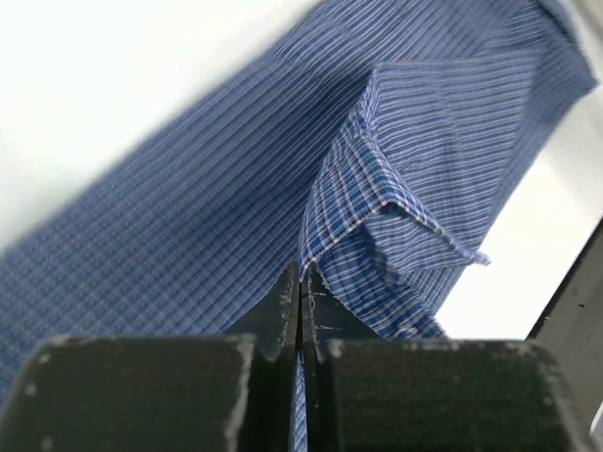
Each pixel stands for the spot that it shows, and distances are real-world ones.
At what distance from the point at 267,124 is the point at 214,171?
0.166 feet

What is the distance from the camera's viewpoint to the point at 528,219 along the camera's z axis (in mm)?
377

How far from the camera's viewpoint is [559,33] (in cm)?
39.6

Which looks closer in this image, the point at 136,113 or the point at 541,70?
the point at 136,113

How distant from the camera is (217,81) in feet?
0.852

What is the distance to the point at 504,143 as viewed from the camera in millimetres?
357

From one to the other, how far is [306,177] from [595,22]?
17.58 inches

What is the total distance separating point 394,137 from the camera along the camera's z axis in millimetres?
290

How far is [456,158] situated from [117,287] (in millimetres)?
282

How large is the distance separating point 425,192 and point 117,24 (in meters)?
0.251

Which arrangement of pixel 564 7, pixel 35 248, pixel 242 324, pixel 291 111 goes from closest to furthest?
1. pixel 242 324
2. pixel 35 248
3. pixel 291 111
4. pixel 564 7

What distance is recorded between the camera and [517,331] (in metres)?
0.358

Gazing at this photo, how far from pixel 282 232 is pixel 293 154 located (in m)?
0.057

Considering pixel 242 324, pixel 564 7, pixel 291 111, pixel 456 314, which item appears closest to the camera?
pixel 242 324

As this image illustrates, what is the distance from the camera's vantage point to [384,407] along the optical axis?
2.9cm

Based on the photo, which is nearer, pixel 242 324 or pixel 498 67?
pixel 242 324

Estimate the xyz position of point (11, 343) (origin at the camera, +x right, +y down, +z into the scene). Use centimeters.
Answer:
(-15.7, 6.4, 20.4)

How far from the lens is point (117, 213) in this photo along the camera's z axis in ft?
0.747

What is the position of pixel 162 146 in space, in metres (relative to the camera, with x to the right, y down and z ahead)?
(-0.088, -0.051, 0.241)

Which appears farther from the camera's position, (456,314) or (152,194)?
(456,314)

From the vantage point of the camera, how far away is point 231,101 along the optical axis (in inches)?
10.15

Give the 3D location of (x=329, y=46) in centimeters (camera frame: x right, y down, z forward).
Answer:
(2.2, -13.7, 28.5)

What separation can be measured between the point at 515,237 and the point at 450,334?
0.403 feet
